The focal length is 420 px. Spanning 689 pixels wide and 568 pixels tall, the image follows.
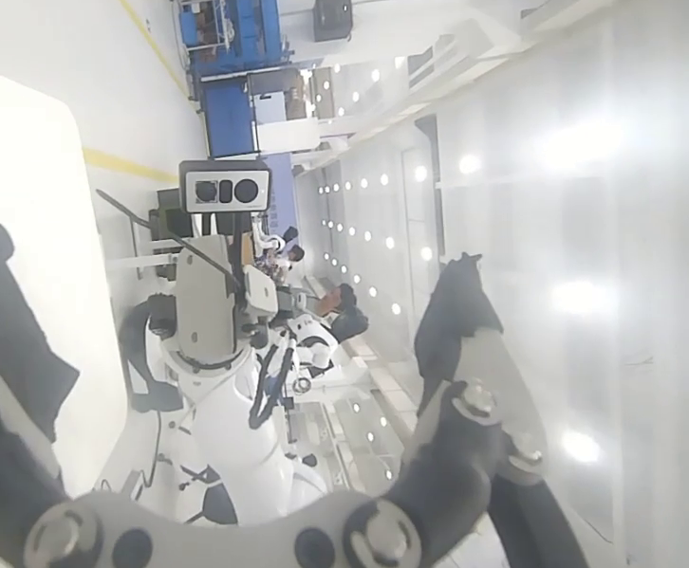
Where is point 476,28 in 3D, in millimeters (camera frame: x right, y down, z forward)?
(1434, -2999, 5273)

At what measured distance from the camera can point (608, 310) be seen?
5034 mm

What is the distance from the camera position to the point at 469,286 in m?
0.113

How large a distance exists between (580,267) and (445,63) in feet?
9.581

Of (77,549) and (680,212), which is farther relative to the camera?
(680,212)

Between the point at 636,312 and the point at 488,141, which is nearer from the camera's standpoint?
the point at 636,312

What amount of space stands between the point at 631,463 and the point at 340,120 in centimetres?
558.7

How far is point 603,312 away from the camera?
16.736 ft

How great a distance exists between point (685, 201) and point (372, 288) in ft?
13.793

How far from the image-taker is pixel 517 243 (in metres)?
5.755

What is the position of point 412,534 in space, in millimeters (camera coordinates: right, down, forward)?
(7, 33, 64)

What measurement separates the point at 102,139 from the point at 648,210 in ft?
15.285

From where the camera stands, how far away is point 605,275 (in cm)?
499.7

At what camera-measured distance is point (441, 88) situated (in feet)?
19.950

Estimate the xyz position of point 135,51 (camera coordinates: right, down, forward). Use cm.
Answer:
(-181.5, -203.3, 320.1)

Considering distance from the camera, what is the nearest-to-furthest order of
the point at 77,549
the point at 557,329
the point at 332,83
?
the point at 77,549 → the point at 557,329 → the point at 332,83

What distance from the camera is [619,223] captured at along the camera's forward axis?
479.9 centimetres

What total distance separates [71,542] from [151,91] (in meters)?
4.441

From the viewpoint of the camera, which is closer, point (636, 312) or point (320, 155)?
point (636, 312)

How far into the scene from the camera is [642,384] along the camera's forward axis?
4.925m

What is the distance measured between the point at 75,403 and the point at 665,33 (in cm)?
516.7

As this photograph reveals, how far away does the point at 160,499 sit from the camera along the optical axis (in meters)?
2.748

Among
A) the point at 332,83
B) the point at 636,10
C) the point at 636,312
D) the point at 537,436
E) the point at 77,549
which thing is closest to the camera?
the point at 77,549
